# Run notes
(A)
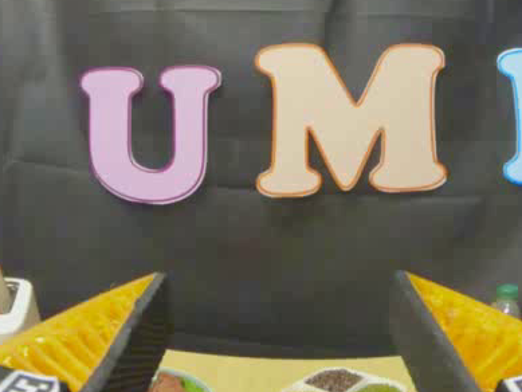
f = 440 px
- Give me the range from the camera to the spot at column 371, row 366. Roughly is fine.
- 72 cm
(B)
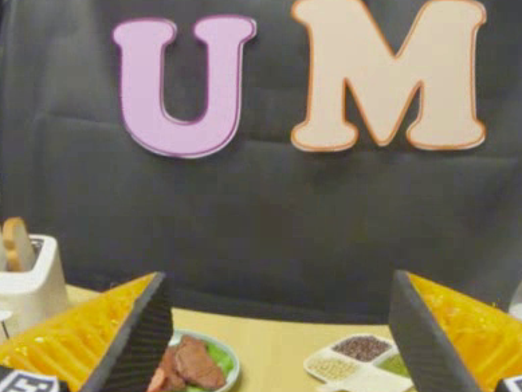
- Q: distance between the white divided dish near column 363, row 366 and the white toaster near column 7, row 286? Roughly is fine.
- 50 cm
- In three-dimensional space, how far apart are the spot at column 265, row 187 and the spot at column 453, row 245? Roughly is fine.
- 39 cm
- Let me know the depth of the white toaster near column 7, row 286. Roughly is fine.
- 49 cm
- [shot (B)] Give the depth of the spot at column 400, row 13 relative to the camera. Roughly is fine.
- 72 cm
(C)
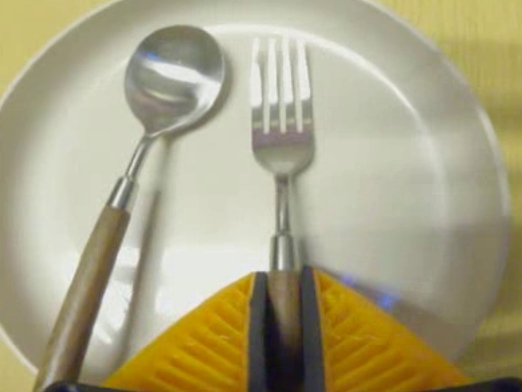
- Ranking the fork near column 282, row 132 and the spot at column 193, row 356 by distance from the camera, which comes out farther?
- The fork near column 282, row 132
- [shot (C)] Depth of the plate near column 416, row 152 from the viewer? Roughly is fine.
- 18 cm
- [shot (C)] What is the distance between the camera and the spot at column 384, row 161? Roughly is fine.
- 18 cm
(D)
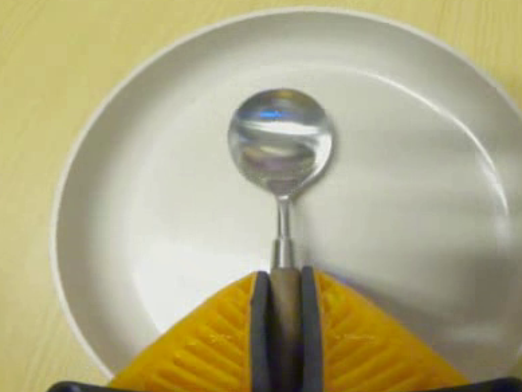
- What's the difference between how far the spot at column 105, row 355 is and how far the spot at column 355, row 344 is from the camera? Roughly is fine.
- 6 cm
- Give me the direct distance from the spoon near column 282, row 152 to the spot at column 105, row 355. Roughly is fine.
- 13 cm
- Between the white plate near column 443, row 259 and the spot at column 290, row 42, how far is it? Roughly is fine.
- 14 cm
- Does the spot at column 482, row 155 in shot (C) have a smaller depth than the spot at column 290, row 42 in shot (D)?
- Yes
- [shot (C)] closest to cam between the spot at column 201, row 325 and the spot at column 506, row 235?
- The spot at column 201, row 325
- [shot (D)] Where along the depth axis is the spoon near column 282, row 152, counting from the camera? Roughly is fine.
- 19 cm
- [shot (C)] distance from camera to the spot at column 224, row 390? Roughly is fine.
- 9 cm
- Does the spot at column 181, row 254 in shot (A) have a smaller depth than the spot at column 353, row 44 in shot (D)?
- No
